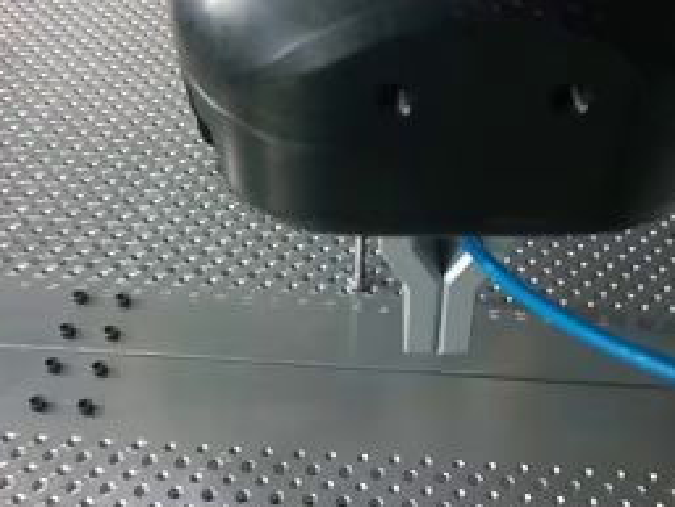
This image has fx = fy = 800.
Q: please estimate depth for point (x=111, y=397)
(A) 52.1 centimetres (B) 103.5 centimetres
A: A
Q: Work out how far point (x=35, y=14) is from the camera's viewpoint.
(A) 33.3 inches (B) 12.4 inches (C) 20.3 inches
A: A
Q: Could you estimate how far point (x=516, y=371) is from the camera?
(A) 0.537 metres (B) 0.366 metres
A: A
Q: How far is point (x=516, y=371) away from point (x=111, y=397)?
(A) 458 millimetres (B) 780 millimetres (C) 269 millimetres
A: C
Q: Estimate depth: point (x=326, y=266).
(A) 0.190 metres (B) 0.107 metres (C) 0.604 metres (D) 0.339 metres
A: C
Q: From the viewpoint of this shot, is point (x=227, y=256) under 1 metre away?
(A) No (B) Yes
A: B
